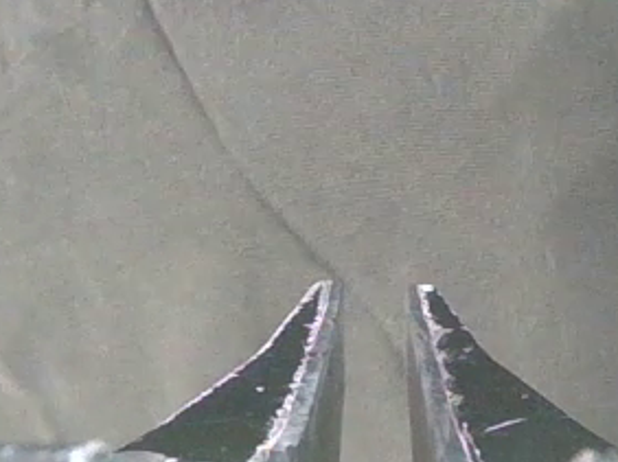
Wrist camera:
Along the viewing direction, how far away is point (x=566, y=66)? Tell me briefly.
18.3 cm, roughly.
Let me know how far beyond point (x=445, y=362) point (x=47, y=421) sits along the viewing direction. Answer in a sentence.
My estimate is 27.2 cm.
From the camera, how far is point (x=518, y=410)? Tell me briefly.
About 9.0 cm from the camera.
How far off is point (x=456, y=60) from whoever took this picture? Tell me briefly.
Around 20.2 cm.
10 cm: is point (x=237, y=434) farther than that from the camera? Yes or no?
No
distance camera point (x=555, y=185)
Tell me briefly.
Roughly 19.1 cm.
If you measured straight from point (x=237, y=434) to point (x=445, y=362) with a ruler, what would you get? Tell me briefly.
3.1 cm
